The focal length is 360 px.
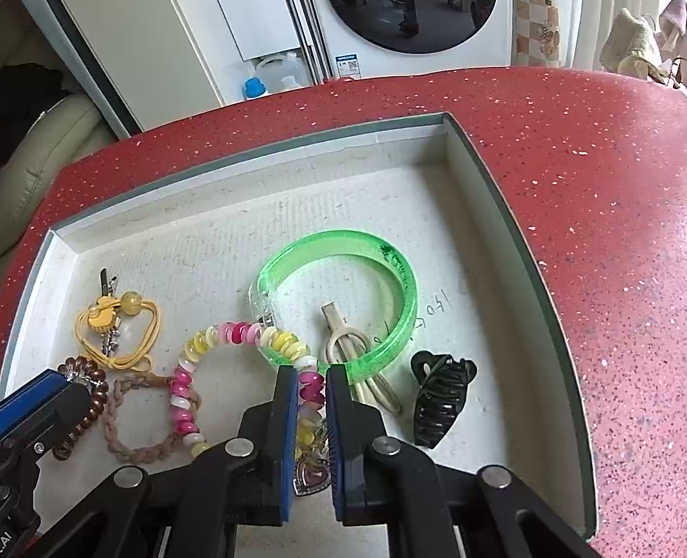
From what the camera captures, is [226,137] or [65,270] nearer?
[65,270]

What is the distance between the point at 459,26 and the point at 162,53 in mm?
827

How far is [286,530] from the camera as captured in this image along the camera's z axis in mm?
118

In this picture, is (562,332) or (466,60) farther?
(466,60)

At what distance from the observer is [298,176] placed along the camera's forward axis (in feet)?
0.685

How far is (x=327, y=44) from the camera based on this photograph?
91.1cm

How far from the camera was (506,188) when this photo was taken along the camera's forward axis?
7.61 inches

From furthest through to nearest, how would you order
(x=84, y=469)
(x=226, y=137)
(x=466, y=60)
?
1. (x=466, y=60)
2. (x=226, y=137)
3. (x=84, y=469)

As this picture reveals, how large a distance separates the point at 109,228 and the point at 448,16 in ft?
3.504

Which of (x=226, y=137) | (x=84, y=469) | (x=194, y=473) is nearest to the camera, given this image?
(x=194, y=473)

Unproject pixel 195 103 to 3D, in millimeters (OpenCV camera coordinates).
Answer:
(-365, -453, 787)

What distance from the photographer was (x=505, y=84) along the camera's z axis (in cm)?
25.3

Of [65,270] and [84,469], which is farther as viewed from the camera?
[65,270]

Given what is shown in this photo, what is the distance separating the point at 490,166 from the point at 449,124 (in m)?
0.043

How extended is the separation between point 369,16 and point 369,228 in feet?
3.202

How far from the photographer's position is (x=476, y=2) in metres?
0.769

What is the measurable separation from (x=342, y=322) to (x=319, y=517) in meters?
0.082

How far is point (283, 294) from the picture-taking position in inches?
6.93

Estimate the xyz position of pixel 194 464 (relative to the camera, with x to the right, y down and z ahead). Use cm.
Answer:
(-3.2, 4.1, 6.7)

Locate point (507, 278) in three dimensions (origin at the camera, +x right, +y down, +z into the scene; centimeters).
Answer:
(7.3, -0.1, 14.9)

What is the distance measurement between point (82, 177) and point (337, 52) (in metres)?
0.891

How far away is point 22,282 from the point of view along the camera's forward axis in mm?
241

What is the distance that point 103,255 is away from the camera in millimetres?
222
